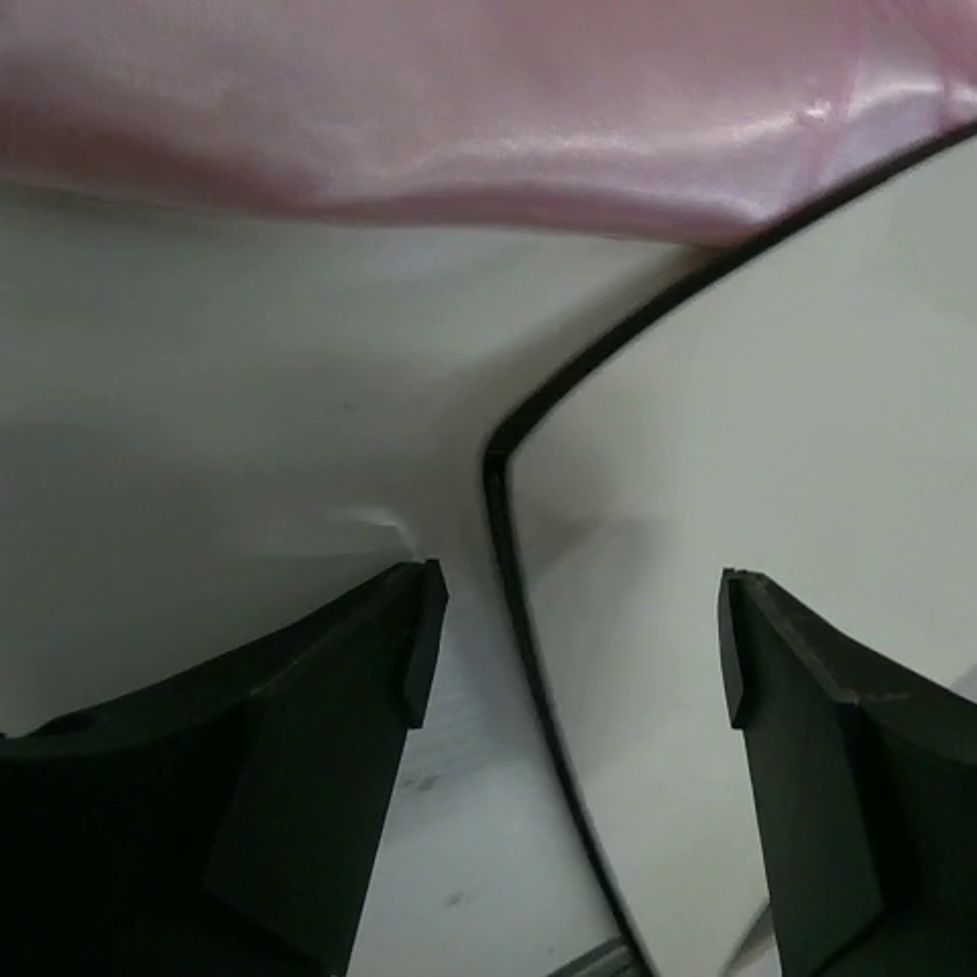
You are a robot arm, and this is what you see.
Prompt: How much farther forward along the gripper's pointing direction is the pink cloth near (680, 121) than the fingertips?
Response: About 6.1 centimetres

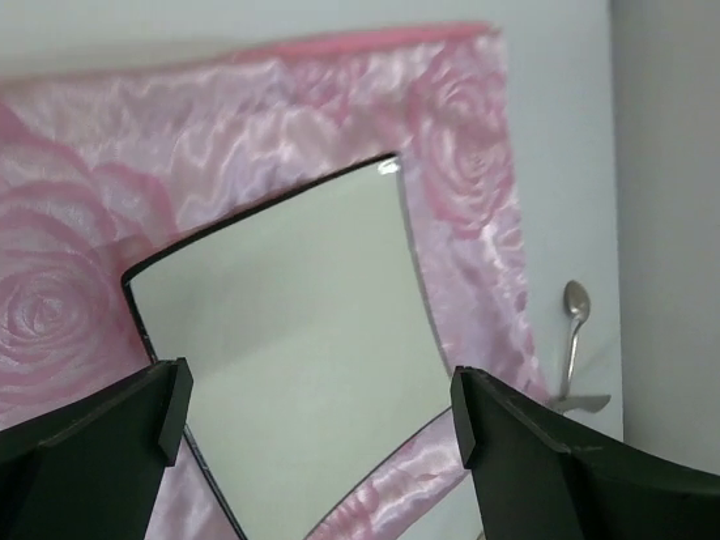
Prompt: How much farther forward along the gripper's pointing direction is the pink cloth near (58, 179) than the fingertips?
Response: About 11.4 centimetres

